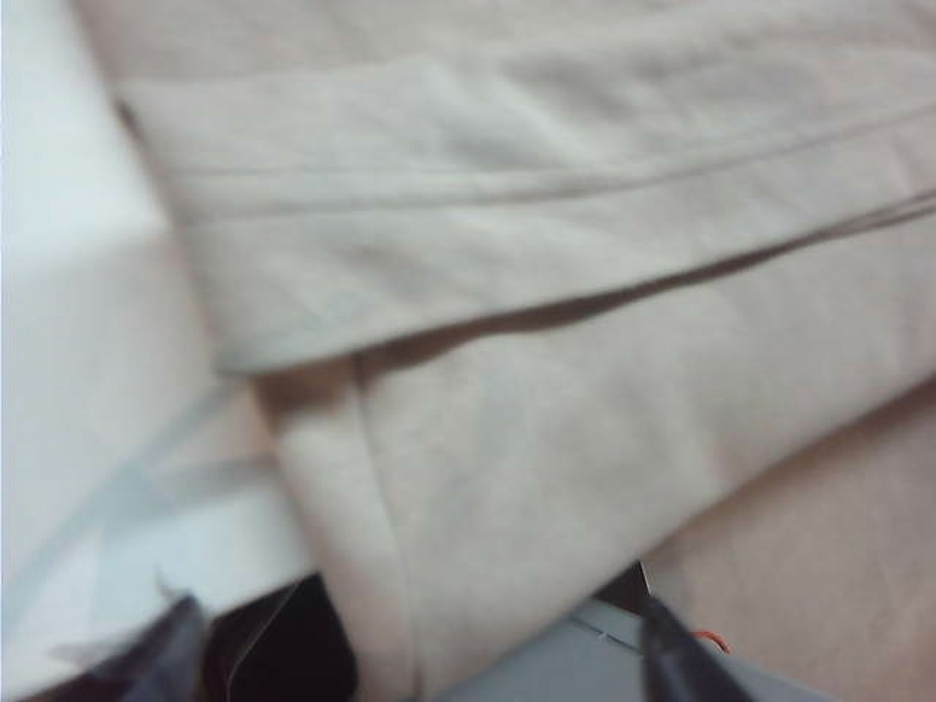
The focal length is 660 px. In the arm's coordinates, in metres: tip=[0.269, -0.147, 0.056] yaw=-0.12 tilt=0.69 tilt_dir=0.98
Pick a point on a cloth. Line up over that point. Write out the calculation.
Cloth: at (541, 281)
Where the gripper would land: (386, 586)
Offset right in the picture ≈ 0.031 m
Offset up in the picture ≈ 0.056 m
Picture right, in the arm's axes = (cos(yaw), sin(yaw)) = (cos(-0.12), sin(-0.12)) = (0.993, -0.120)
Picture up, in the arm's axes = (-sin(yaw), cos(yaw)) = (0.120, 0.993)
Move = offset right × picture right + offset up × picture up = 0.031 × (0.993, -0.120) + 0.056 × (0.120, 0.993) = (0.038, 0.052) m
New position = tip + move = (0.269, -0.147) + (0.038, 0.052) = (0.307, -0.095) m
Length of the move = √(0.038² + 0.052²) = 0.064 m
Lined up before the move (within 0.02 m)? 0.064 ≥ 0.02, so no
